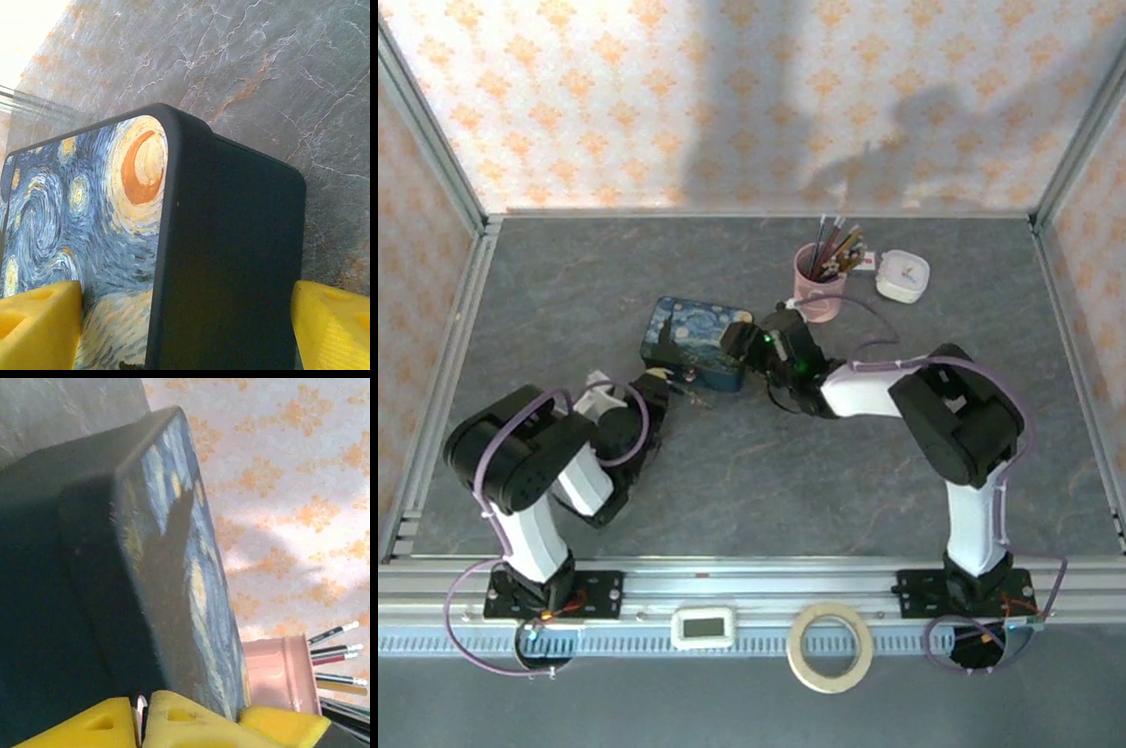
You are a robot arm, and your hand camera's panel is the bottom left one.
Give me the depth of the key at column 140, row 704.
Around 8.7 cm.

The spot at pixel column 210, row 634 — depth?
About 17.5 cm from the camera.

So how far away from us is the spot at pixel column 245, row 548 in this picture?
It's about 62.8 cm away.

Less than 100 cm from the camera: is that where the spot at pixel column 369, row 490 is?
yep

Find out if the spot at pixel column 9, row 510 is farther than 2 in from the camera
yep

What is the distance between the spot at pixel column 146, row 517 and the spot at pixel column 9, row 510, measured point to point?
About 3.5 cm apart.

